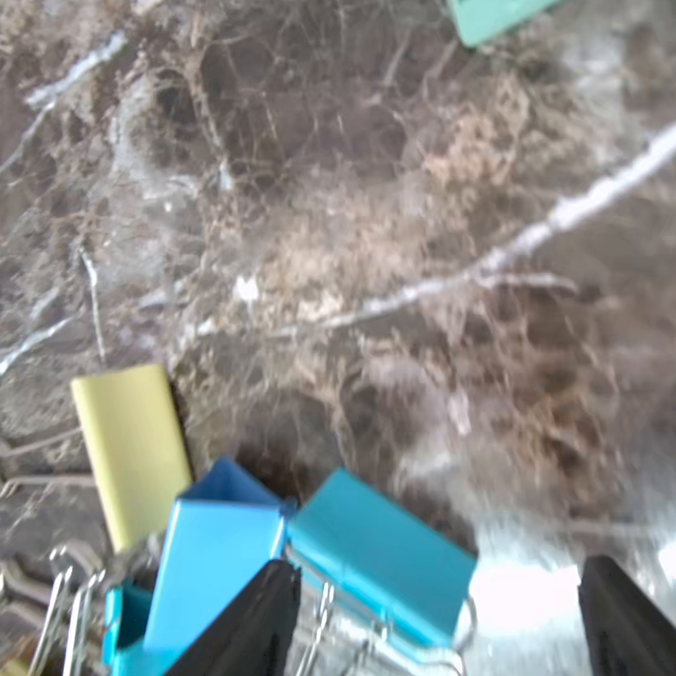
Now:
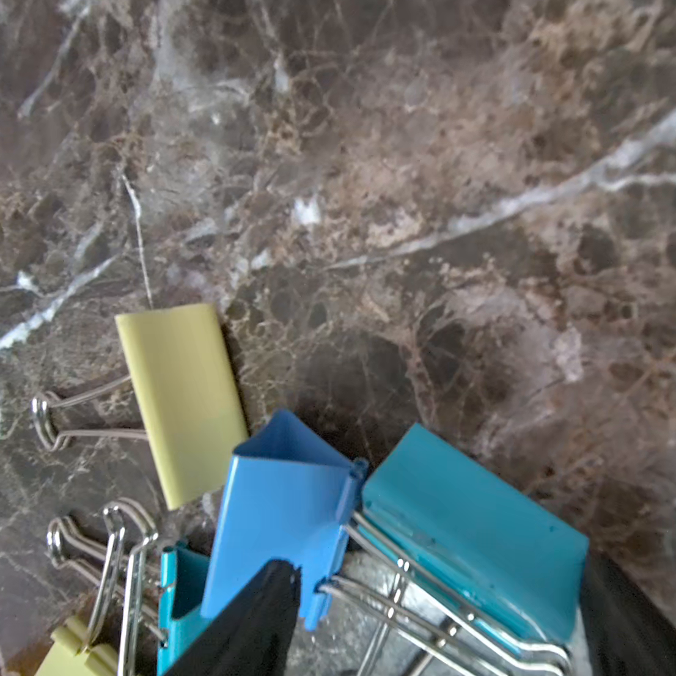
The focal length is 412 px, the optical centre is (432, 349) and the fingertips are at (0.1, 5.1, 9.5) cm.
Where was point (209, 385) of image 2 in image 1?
[157, 437]
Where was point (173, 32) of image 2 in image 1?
[131, 132]
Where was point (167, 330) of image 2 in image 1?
[119, 389]
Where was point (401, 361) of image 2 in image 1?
[326, 416]
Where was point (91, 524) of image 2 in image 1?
[36, 567]
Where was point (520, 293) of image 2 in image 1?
[420, 362]
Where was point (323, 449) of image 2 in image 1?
[259, 491]
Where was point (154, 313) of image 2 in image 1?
[107, 374]
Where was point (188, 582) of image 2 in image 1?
[132, 618]
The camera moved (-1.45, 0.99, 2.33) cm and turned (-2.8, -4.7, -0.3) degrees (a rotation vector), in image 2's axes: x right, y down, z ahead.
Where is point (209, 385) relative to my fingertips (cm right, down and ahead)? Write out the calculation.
Same point in image 1: (157, 437)
Lens distortion: small, but non-square pixels can throw off triangulation
Depth by eye ≈ 12.0 cm
Right of the camera = (x - centre x) * depth / focal length = (209 - 432) * 12.0 / 412 = -6.5 cm
Down from the camera = (y - centre y) * depth / focal length = (385 - 349) * 12.0 / 412 = 1.0 cm
From the fingertips = (right, down, depth) - fingertips = (-6.5, 1.0, 12.0) - (0.1, 5.1, 9.5) = (-6.6, -4.1, 2.5) cm
Would the fingertips close on that exact spot? no
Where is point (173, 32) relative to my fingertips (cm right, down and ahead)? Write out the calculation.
Same point in image 1: (131, 132)
Lens distortion: small
Without the rotation = (131, 132) rotated by (2.8, 4.7, 0.3) degrees = (174, 117)
Disparity in y = 117 - 32 = 85 px
Pixels from centre = 117 - 349 = -232 px
Depth = (focal length * move down - pixels from centre * move ahead) / disparity = (412 * 0.99 - (-232) * 2.33) / 85 = (407.88 - (-540.56)) / 85 = 948.44 / 85 = 11.2 cm
Right of the camera ≈ -7.1 cm
Down from the camera ≈ -8.1 cm
From the fingertips = (right, down, depth) - fingertips = (-7.1, -8.1, 11.2) - (0.1, 5.1, 9.5) = (-7.2, -13.2, 1.7) cm
Would the fingertips close on that exact spot? no
